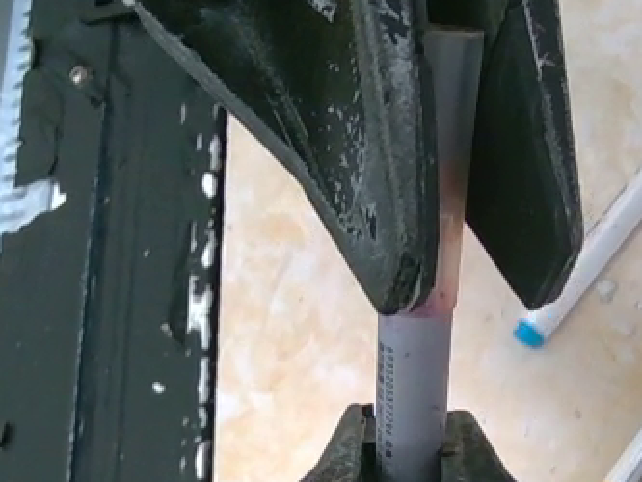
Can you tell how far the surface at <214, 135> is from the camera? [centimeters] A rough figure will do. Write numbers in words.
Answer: Thirty-seven centimetres
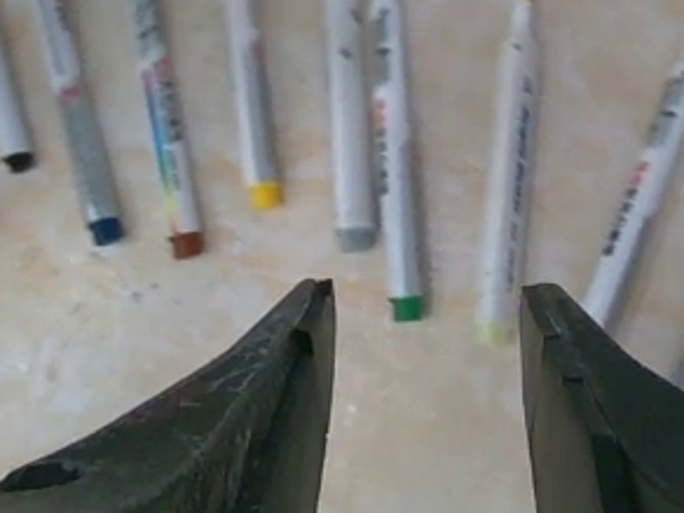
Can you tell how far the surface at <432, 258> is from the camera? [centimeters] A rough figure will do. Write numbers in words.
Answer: Twenty-nine centimetres
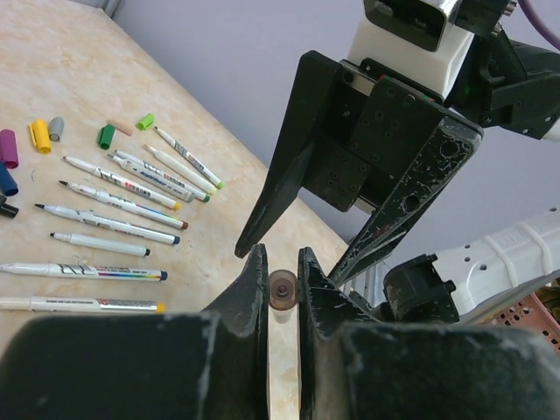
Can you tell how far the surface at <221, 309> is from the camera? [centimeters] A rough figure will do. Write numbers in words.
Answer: Eight centimetres
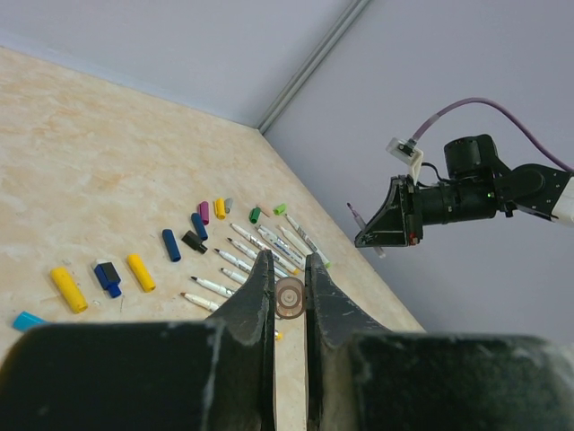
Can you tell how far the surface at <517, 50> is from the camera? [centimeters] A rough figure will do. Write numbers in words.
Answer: Seventy-one centimetres
